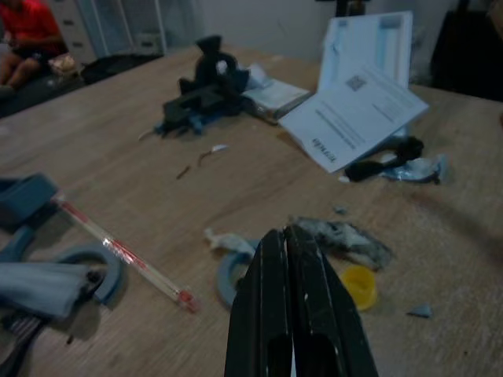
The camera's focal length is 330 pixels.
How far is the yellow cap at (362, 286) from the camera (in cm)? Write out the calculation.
Physical size ≈ 3.1 cm
Opposite edges: (351, 266), (373, 304)
Apparent size = √((373 - 351)² + (304 - 266)²) = 44 px
Distance from the camera = focal length × physical size / apparent size = 330 × 3.1 / 44 = 23.2 cm
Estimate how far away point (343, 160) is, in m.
0.360
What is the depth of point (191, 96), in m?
0.432
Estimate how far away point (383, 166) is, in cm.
34.6
